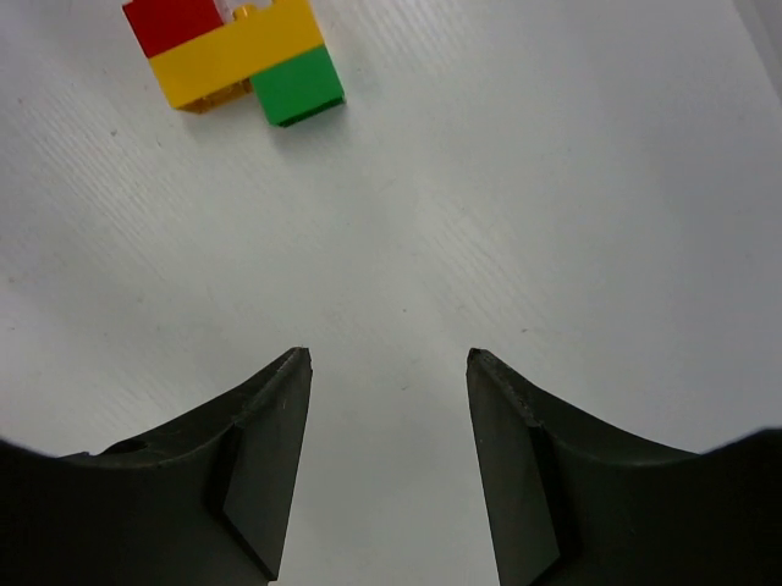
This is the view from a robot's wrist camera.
Query: From the wrist camera's view, if the gripper slides left, is it moving toward or away from the red lego seen at (164, 25)?
Result: toward
Query: Which side of the gripper, from the camera's view, would an incorrect description put the yellow brick seen at (273, 36) on, right or left?
Result: right
